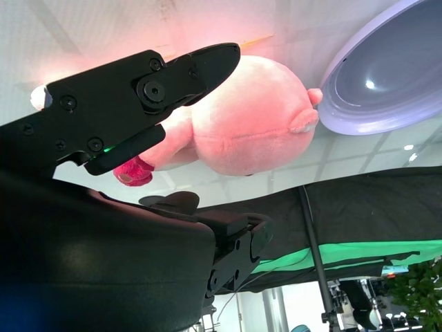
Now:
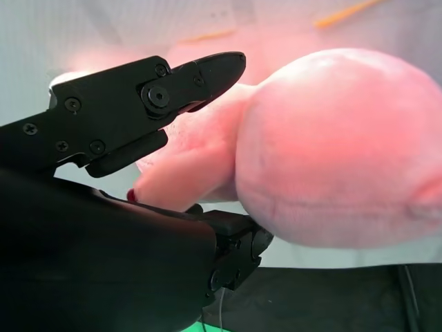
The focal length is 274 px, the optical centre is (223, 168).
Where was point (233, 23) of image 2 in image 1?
[177, 50]
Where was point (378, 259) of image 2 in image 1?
[282, 186]
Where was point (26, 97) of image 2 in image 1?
out of view
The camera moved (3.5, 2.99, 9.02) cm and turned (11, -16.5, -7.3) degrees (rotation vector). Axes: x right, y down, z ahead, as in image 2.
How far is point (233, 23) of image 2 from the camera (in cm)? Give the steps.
Match in image 1: (177, 50)
Lens distortion: small
Without the rotation = (177, 50) rotated by (-11, 16.5, 7.3) degrees = (268, 109)
Parallax in y = 109 - 23 = 86 px
Pixels from centre = 109 - 168 = -59 px
Depth = (focal length × move down - pixels from centre × move ahead) / parallax = (274 × 2.99 - (-59) × 9.02) / 86 = (819.26 - (-532.18)) / 86 = 1351.44 / 86 = 15.7 cm
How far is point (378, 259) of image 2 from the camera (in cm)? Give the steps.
Match in image 1: (282, 186)
Lens distortion: small
Without the rotation = (282, 186) rotated by (-11, 16.5, 7.3) degrees = (370, 260)
Parallax in x = 370 - 378 = -8 px, too small to triangulate
Depth by eye ≈ 39.9 cm
